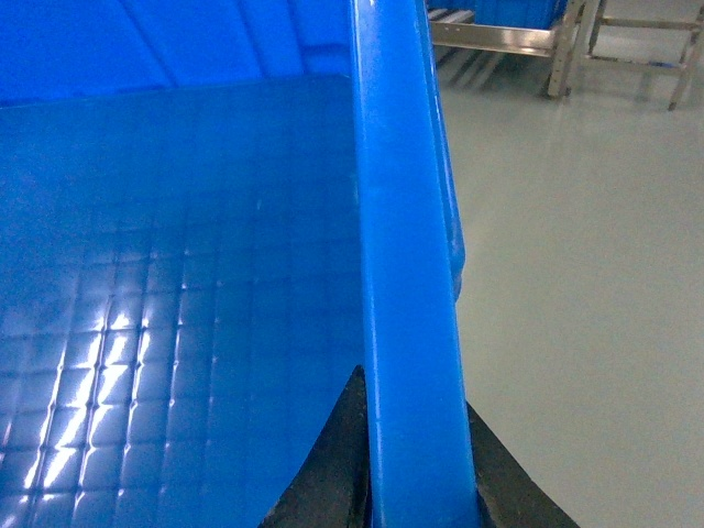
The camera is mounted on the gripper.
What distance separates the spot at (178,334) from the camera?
About 24.1 cm.
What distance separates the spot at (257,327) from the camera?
About 23.8 cm.
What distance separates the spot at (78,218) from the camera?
About 27.5 cm.
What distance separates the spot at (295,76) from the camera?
About 29.5 cm.
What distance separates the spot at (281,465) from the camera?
About 21.9 cm.
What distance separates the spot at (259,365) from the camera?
About 23.0 cm.
